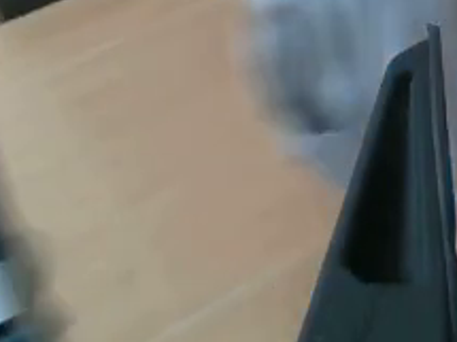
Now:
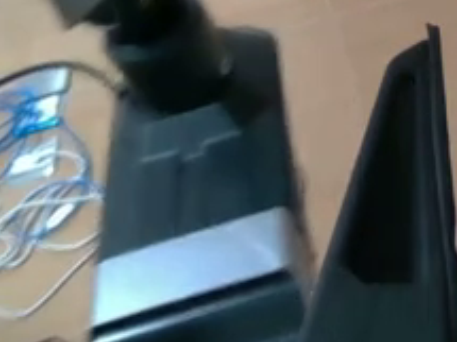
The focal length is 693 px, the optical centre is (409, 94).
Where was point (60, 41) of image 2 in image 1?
out of view
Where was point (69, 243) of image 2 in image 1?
out of view
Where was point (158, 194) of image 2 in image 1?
out of view
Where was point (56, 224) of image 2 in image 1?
out of view
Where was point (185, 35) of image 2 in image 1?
out of view
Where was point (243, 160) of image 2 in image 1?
out of view
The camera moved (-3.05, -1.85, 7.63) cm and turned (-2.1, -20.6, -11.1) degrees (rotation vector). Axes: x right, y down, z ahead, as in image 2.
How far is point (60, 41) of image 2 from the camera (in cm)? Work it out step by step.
In image 1: out of view, so can't triangulate
Depth by eye ≈ 190.1 cm
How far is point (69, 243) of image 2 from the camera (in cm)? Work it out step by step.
In image 1: out of view, so can't triangulate
Depth by eye ≈ 139.6 cm
